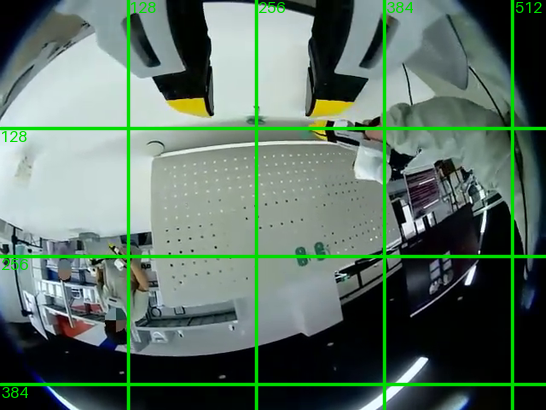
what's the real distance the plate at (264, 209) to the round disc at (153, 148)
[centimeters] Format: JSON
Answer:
{"estimate_cm": 31.4}
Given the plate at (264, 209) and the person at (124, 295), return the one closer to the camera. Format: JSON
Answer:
{"estimate": "plate"}
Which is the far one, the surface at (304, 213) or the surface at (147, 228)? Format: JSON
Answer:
{"estimate": "surface at (147, 228)"}
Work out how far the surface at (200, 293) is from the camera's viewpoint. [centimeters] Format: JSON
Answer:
{"estimate_cm": 31.8}
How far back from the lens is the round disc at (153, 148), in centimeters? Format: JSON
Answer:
{"estimate_cm": 37.9}
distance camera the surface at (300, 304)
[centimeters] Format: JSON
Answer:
{"estimate_cm": 249.3}
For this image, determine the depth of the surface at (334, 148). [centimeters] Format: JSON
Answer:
{"estimate_cm": 53.6}
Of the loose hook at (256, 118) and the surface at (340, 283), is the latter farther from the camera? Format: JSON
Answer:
{"estimate": true}
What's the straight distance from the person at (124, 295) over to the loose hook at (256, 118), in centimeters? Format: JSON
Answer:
{"estimate_cm": 140.6}
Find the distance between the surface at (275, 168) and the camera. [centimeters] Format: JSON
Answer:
{"estimate_cm": 45.7}
